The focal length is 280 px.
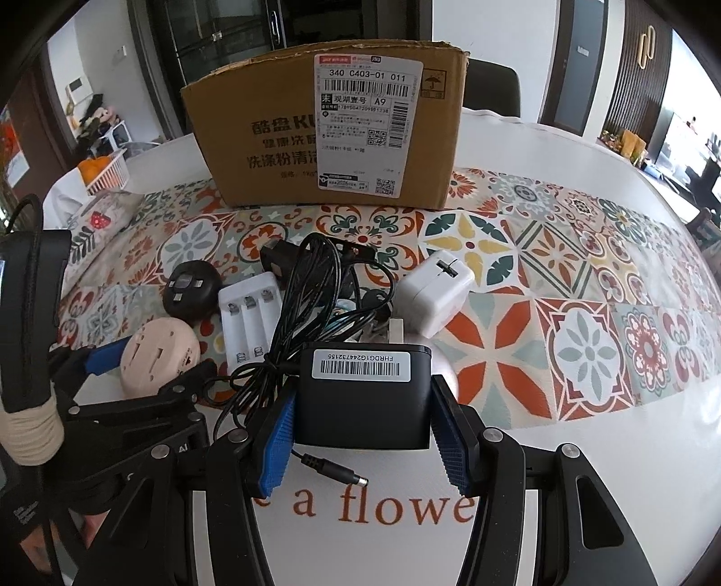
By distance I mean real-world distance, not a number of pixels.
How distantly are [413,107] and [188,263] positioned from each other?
0.21m

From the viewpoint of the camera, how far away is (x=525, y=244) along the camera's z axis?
0.22m

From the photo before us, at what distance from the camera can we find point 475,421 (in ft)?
0.27

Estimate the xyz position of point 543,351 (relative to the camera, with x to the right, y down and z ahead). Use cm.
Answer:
(12.7, 2.9, 16.7)

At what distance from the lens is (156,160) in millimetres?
433

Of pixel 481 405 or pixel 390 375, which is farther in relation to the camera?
pixel 481 405

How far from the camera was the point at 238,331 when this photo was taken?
17.9 centimetres

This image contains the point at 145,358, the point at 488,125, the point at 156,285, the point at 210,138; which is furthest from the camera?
the point at 488,125

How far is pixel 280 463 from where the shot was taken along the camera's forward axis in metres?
0.08

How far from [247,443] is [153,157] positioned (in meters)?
0.75

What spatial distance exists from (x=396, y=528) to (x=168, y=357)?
0.17 metres

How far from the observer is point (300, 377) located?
4.04 inches

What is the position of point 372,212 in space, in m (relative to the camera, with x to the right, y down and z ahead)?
(0.007, -0.091, 0.248)

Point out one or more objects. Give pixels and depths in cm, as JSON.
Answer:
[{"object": "open cardboard box", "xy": [329, 135], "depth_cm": 18.9}, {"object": "black power adapter", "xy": [362, 396], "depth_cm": 9.9}, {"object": "patterned mat", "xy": [563, 280], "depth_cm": 19.9}, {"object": "white plug cube", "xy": [435, 288], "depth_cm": 14.5}]

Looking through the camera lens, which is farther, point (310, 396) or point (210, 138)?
point (210, 138)

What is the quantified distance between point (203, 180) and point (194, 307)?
0.26m

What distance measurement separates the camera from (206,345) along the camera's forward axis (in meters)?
0.18

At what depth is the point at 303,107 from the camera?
6.59 inches
